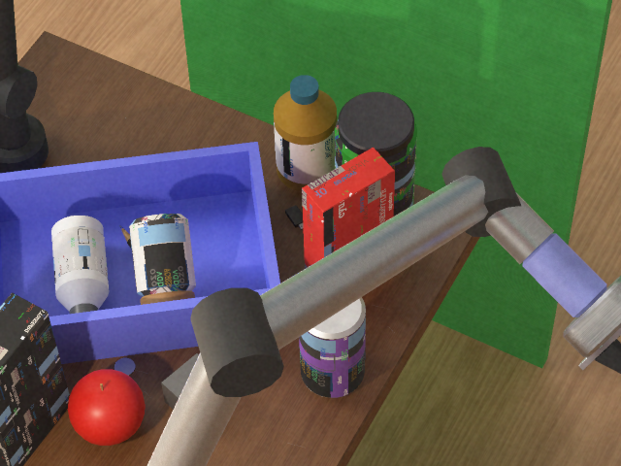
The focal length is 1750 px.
Length of the straight line joining the can seen at (335,352) and the plug seen at (295,216), in feet? ~0.8 feet
How far away from the viewer does the bottle seen at (80,263) sit, in feet? ~5.9 feet
How far is the plug seen at (295,216) from me, looking through this camera, in feet? ~6.2 feet
Compare the can seen at (335,352) with the spot at pixel (82,94): which one is closer to the camera? the can seen at (335,352)
